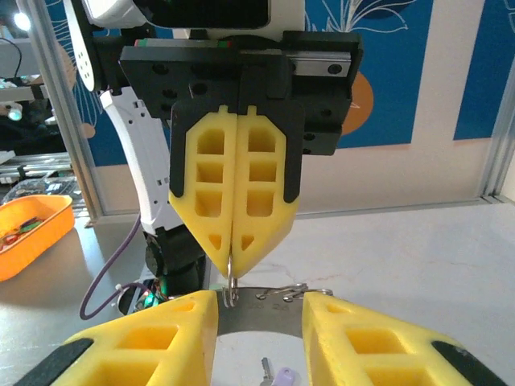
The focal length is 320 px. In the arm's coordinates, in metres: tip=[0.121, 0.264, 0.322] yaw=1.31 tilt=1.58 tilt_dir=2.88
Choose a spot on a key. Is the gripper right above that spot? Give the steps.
Key: pixel (265, 361)
Where the gripper would land: below the picture
Gap right in the picture: about -0.003 m
Gap up in the picture: about 0.205 m
Picture right, in the arm's axes = (cos(yaw), sin(yaw)) = (cos(1.31), sin(1.31)) = (0.258, 0.966)
Picture up, in the arm's axes = (-sin(yaw), cos(yaw)) = (-0.966, 0.258)
Move = gap right * picture right + gap up * picture up = -0.003 * (0.258, 0.966) + 0.205 * (-0.966, 0.258) = (-0.199, 0.050) m
New position = tip + move = (0.121, 0.264) + (-0.199, 0.050) = (-0.078, 0.314) m
Distance to move = sqrt((-0.199)^2 + 0.050^2) = 0.205 m
Lined up (within 0.02 m)? 0.205 >= 0.02, so no
